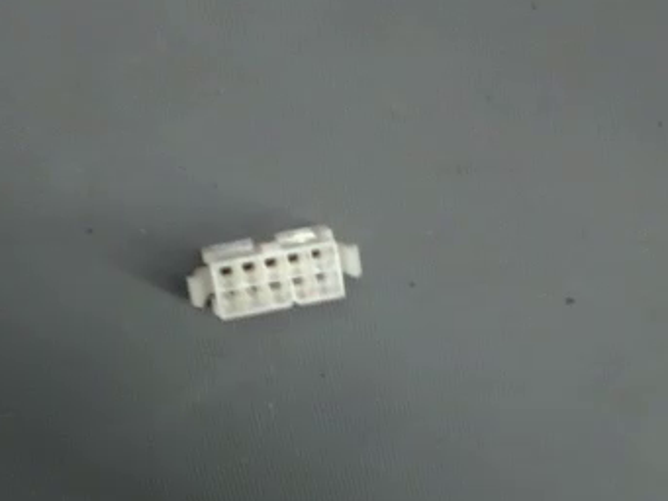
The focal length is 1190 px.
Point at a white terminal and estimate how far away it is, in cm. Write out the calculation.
Location: (298, 267)
Opposite edges: (189, 288), (359, 256)
Apparent size = √((359 − 189)² + (288 − 256)²) = 173 px
Real size ≈ 3.1 cm
Distance = focal length × real size ÷ apparent size = 1190 × 3.1 ÷ 173 = 21.3 cm
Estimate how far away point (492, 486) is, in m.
0.238
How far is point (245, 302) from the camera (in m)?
0.207
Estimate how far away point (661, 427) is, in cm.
23.8
